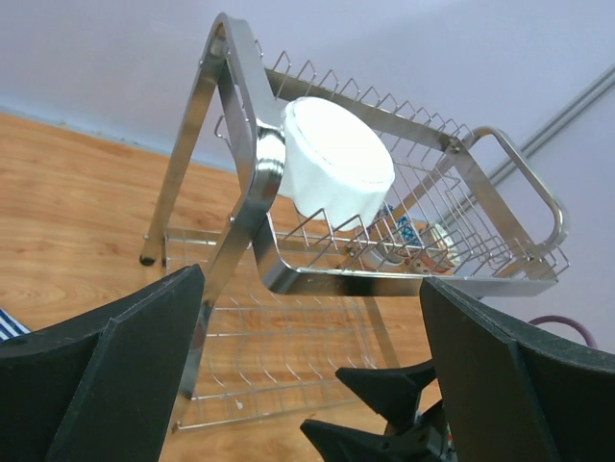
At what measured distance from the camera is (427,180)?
0.605 meters

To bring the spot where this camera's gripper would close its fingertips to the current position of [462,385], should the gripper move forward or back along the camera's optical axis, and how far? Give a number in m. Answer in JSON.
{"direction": "back", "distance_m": 0.042}

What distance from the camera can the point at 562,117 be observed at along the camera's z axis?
0.871 m

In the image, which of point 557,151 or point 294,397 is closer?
point 294,397

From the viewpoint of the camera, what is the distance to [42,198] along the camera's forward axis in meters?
0.572

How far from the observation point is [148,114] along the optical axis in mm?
711

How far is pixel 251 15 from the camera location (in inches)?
23.76

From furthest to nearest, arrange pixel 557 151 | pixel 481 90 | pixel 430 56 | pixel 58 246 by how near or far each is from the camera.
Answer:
pixel 557 151 → pixel 481 90 → pixel 430 56 → pixel 58 246

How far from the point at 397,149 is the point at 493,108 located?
22.8cm

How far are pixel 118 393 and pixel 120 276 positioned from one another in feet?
1.741

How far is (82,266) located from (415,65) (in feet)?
2.220

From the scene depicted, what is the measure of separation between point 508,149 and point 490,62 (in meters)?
0.362

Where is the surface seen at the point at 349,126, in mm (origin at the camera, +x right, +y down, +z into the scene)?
(34, -102, 356)

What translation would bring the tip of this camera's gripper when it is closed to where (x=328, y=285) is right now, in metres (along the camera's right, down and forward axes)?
(0.011, 0.016, 0.107)

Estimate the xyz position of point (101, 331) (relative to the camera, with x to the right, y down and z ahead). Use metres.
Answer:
(-0.047, 0.022, 0.083)

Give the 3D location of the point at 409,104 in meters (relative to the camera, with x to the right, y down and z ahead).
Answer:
(0.205, -0.276, 0.796)

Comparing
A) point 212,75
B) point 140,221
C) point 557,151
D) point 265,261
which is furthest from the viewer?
point 557,151

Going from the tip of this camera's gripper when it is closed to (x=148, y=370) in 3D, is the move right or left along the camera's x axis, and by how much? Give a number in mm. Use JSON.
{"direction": "left", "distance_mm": 45}

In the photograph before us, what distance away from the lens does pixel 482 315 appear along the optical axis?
0.333 ft

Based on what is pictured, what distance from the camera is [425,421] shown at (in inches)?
13.79

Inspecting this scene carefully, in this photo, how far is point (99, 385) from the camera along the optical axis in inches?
3.14

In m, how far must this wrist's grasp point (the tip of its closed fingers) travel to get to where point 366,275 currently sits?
0.125

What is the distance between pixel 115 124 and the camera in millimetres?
716

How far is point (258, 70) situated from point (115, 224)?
45.7 cm

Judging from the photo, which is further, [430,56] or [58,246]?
[430,56]

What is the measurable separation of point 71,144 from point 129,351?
70.7 centimetres
